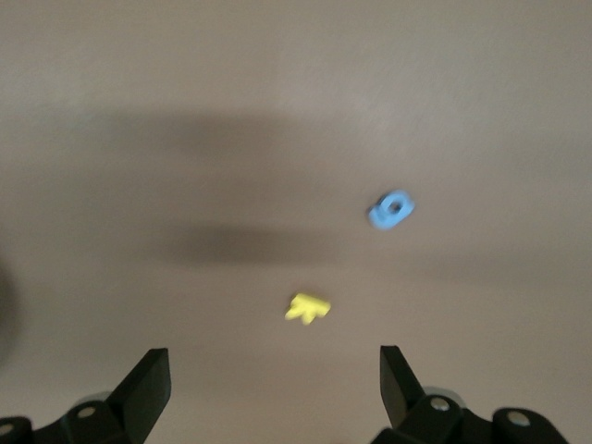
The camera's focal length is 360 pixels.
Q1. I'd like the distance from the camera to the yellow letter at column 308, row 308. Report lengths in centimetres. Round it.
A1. Around 32 centimetres.

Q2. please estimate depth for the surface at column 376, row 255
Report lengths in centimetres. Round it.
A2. Around 31 centimetres.

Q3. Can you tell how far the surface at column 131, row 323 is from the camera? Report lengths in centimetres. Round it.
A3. Around 34 centimetres.

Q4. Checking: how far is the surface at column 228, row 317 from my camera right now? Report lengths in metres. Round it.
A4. Around 0.33 metres.

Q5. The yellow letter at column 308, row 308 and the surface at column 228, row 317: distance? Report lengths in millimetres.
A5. Around 76 millimetres.

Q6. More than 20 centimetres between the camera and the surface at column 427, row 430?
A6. No.

